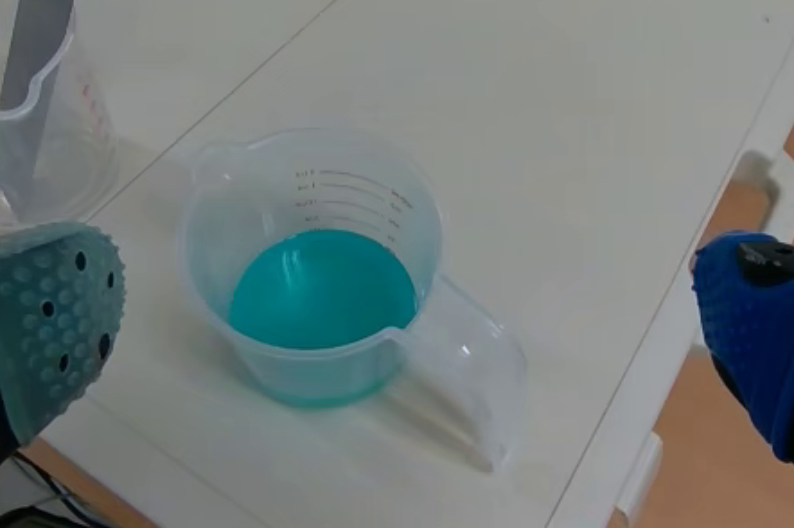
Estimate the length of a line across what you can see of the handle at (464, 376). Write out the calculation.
True span ≈ 5.7 cm
Endpoints: (428, 428), (501, 325)
Span in the image = √((501 − 428)² + (428 − 325)²) = 126 px
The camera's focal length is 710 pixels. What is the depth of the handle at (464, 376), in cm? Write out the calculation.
Depth = focal length × true span / span in the image = 710 × 5.7 / 126 = 32.1 cm
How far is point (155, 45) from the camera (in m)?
0.404
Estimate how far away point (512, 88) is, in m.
0.422
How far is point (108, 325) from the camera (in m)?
0.105
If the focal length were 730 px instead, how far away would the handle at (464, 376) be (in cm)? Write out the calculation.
Depth = focal length × true span / span in the image = 730 × 5.7 / 126 = 33.0 cm
